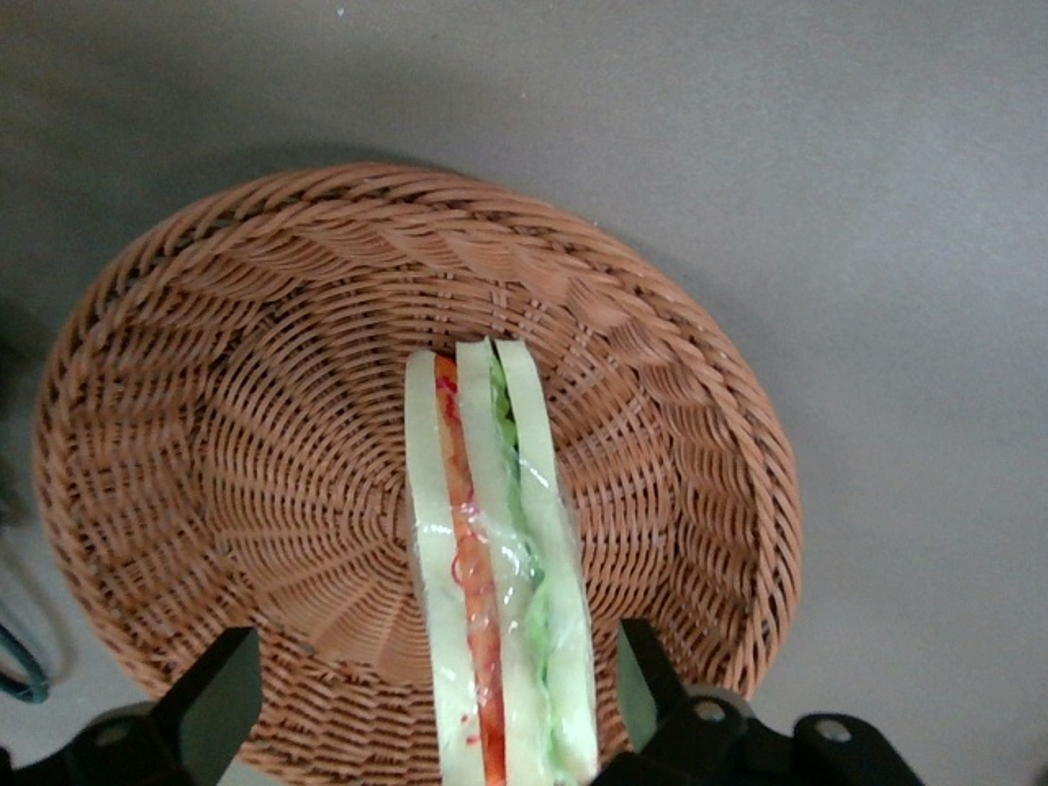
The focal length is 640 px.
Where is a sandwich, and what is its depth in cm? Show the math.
Location: (493, 536)
Edge pixels: (419, 577), (578, 556)
Size in pixels = √((578 − 419)² + (577 − 556)²) = 160 px
Actual size ≈ 5.0 cm
Depth = focal length × actual size / size in pixels = 640 × 5.0 / 160 = 20.0 cm
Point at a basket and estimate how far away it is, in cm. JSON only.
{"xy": [220, 421], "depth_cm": 27.3}
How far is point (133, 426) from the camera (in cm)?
25.4
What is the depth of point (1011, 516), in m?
0.27
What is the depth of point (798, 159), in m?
0.23
